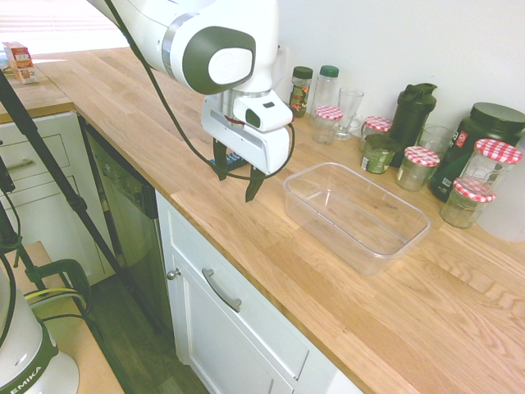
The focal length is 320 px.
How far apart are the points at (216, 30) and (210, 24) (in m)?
0.012
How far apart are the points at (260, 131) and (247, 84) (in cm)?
7.2
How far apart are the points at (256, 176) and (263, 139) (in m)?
0.084
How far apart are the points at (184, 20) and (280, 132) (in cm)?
20.4
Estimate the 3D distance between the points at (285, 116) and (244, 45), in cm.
13.1
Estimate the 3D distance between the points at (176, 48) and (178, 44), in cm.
0.5
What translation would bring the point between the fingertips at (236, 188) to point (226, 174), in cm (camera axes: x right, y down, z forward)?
-2.2, -3.0, 1.9
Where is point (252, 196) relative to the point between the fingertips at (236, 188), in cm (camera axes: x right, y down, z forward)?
3.3, 1.7, -3.5
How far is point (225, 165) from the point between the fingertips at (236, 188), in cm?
5.2
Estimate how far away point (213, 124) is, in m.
0.598
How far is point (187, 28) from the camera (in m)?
0.388
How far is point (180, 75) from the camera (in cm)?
41.3
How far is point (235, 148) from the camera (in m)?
0.576
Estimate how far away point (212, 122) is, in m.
0.598
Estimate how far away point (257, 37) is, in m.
0.436
